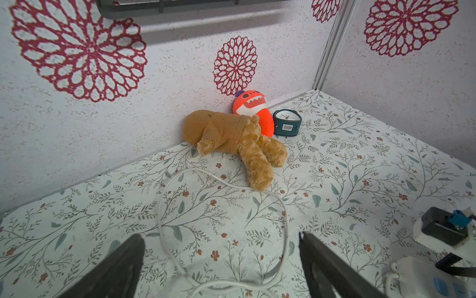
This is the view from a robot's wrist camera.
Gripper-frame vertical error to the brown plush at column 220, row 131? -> down by 73mm
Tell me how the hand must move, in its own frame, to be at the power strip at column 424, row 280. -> right by 315mm, down by 209mm, forward by 85mm
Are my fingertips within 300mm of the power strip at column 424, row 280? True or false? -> false
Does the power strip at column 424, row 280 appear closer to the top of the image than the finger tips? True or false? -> false
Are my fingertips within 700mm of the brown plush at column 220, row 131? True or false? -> true
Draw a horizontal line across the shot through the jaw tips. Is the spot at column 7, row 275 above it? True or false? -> false
